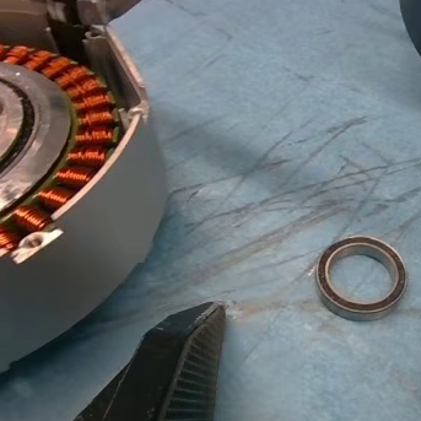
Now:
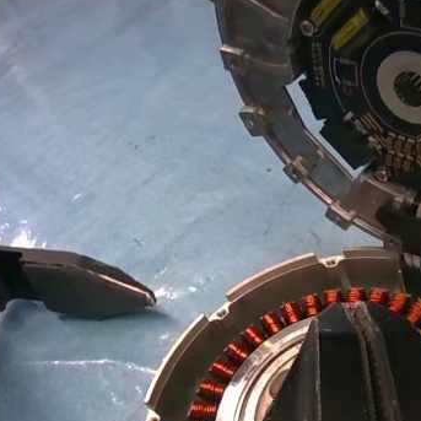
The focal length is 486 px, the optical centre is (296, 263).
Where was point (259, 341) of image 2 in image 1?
out of view
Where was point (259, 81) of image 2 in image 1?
out of view
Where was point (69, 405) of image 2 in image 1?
out of view
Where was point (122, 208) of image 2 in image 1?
out of view
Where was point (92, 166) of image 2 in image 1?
out of view
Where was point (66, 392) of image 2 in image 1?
out of view
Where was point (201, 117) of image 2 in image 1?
out of view
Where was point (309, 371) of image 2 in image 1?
on the gripper
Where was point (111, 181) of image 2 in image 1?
out of view
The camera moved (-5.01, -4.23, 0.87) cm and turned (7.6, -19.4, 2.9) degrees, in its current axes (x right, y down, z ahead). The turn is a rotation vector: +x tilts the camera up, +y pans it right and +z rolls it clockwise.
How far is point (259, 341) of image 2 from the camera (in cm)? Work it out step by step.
In image 1: out of view, so can't triangulate
Depth ≈ 13.7 cm
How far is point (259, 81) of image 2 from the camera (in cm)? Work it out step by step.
In image 1: out of view, so can't triangulate
Depth ≈ 11.4 cm
